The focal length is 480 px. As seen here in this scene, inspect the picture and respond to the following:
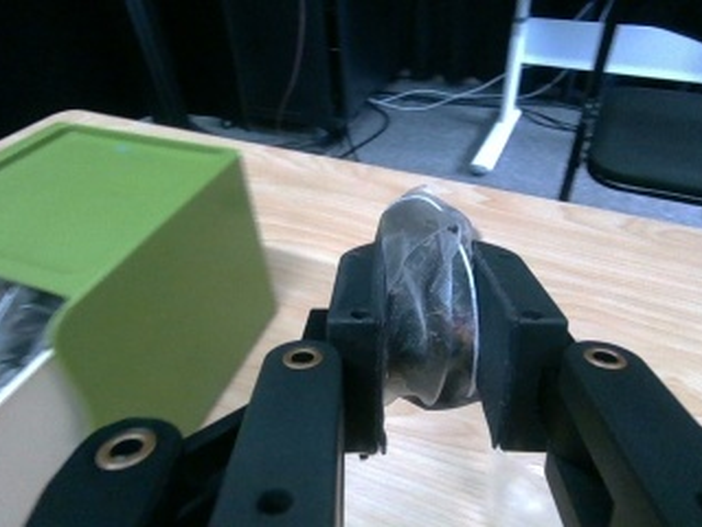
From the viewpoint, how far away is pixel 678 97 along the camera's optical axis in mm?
940

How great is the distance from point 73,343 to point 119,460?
0.15 meters

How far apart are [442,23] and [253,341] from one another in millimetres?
1977

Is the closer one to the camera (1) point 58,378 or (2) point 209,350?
(1) point 58,378

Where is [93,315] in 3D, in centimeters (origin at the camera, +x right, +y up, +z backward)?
(-10.1, -2.0, -19.3)

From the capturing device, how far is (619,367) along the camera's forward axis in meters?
0.07

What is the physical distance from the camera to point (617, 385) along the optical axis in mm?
63

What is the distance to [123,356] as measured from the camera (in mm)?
214

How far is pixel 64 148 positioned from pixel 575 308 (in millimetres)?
346

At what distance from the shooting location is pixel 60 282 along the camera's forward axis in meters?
0.19

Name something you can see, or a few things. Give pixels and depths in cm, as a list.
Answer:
- green lid (80, 251): 21.2 cm

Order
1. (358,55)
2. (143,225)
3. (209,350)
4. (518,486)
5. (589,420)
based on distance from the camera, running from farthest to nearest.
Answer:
(358,55) → (209,350) → (518,486) → (143,225) → (589,420)

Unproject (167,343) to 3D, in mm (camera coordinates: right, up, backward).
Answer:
(-90, -40, -241)

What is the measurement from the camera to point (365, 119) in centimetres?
190.8

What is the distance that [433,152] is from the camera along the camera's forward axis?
168.9 cm

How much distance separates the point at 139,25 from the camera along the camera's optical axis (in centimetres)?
133.7

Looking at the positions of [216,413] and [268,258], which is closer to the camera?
[216,413]

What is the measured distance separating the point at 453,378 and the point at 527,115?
6.439 ft
